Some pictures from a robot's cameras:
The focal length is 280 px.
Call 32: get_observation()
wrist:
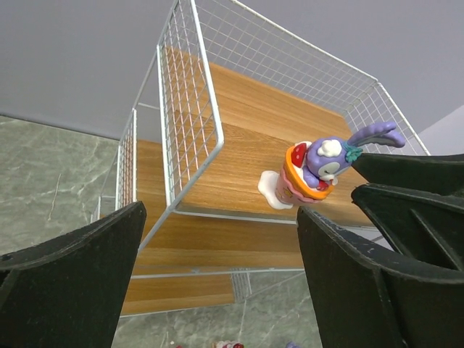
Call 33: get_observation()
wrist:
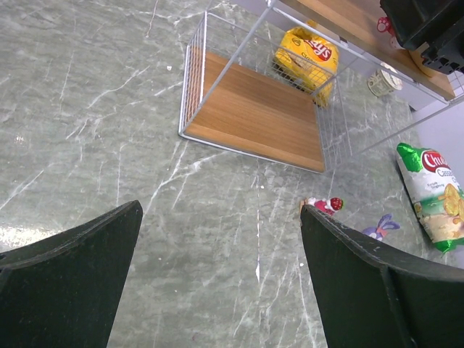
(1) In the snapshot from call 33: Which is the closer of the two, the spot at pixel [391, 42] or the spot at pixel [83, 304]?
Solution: the spot at pixel [83, 304]
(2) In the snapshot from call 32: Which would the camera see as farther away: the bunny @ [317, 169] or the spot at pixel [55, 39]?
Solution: the spot at pixel [55, 39]
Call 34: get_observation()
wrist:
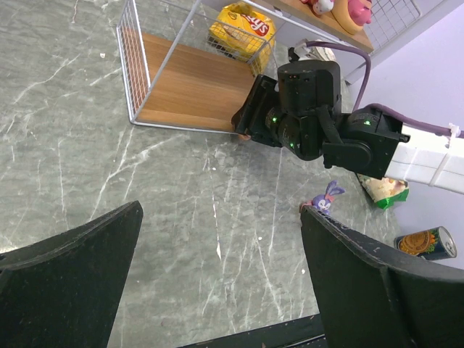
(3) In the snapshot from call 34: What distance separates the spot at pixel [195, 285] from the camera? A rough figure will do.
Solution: 39 cm
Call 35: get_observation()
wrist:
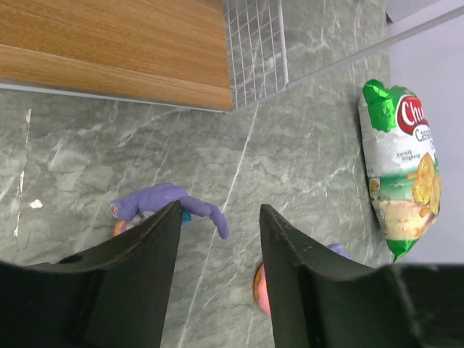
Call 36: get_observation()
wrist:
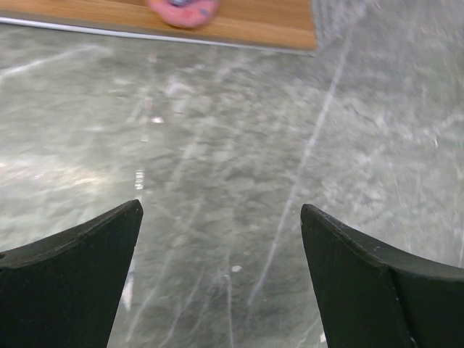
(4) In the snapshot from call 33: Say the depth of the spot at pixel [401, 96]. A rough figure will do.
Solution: 91 cm
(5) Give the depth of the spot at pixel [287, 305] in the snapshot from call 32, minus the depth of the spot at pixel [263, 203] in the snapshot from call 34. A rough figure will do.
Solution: 17 cm
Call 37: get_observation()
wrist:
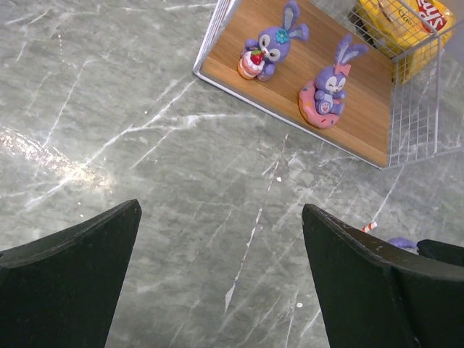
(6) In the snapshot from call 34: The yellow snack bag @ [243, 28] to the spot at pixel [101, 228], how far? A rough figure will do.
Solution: 64 cm
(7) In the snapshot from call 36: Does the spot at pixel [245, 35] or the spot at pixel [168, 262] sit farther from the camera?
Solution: the spot at pixel [245, 35]
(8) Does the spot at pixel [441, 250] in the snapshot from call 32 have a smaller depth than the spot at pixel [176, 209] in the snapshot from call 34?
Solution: yes
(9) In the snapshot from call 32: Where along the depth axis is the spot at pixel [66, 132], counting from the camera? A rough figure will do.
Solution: 64 cm
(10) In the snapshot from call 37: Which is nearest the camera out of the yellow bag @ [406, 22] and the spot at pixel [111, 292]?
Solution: the spot at pixel [111, 292]
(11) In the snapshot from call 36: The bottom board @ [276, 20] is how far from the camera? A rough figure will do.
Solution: 28 cm
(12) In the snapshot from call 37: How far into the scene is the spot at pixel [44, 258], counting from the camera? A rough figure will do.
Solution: 8 cm
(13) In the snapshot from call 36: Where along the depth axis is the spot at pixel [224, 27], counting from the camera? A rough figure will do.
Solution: 26 cm
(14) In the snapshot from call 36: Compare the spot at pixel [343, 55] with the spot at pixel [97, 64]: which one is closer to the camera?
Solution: the spot at pixel [97, 64]
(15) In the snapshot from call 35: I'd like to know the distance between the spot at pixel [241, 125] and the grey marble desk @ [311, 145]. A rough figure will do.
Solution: 12 cm
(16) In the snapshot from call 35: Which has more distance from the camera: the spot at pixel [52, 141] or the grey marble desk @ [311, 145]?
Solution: the grey marble desk @ [311, 145]
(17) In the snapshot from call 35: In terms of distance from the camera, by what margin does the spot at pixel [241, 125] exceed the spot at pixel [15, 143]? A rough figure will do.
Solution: 12 cm
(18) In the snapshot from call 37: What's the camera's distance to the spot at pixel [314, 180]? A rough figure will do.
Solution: 36 cm
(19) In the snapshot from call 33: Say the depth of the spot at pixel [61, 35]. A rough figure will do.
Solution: 41 cm
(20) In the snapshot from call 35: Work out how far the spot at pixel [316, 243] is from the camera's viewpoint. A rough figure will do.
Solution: 9 cm
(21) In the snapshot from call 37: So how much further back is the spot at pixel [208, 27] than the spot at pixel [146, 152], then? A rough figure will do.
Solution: 6 cm
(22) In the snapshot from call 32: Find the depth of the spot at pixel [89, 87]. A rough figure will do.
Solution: 57 cm
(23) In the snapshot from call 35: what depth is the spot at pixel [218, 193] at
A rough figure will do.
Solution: 27 cm
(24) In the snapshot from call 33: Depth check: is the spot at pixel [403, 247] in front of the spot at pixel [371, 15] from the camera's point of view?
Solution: no
